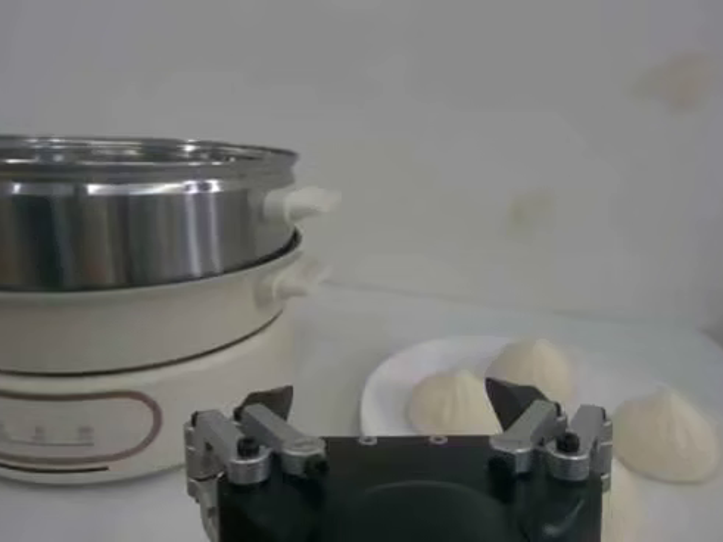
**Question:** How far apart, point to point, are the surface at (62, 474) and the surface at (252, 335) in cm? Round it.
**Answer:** Estimated: 16 centimetres.

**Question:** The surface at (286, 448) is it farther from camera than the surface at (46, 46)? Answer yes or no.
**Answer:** no

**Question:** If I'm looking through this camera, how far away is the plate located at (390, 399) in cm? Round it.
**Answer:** Close to 43 centimetres.

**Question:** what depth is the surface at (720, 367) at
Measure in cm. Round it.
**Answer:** The depth is 56 centimetres.

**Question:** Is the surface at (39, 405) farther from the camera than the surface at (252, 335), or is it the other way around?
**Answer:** The surface at (252, 335) lies farther out.

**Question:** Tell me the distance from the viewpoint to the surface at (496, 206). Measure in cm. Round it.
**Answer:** The depth is 68 centimetres.

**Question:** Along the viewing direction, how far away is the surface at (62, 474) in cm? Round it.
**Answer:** Approximately 33 centimetres.

